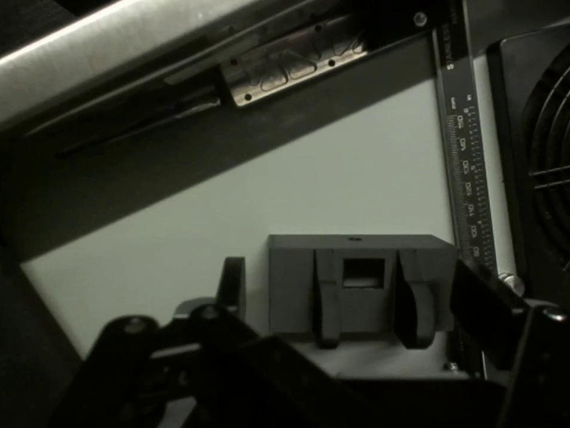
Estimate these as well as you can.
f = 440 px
The camera sees point [55, 285] at a depth of 0.203 meters.
In the real scene, point [55, 285] and point [529, 213] are separated by 0.221 meters, point to point.
The actual distance between point [522, 254] and point [553, 39] is close to 0.093 meters.
Measured from the camera, point [529, 213] is 0.199 meters away.
